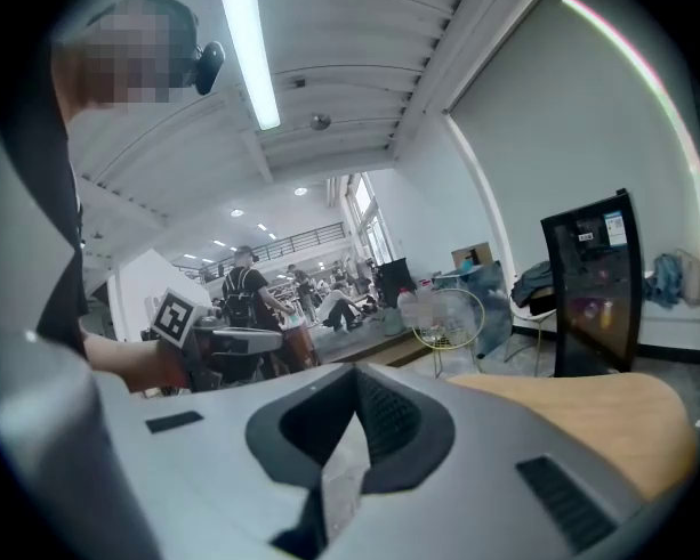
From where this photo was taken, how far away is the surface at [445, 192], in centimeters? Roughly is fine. It's about 176 cm away.
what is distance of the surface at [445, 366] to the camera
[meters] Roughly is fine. It's 1.40 m away.
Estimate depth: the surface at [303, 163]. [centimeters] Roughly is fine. Its depth is about 219 cm.
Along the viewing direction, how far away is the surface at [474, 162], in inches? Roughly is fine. About 53 in.
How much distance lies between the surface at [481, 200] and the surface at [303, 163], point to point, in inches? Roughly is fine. Straight line: 93 in.
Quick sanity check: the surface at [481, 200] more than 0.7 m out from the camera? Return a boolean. True
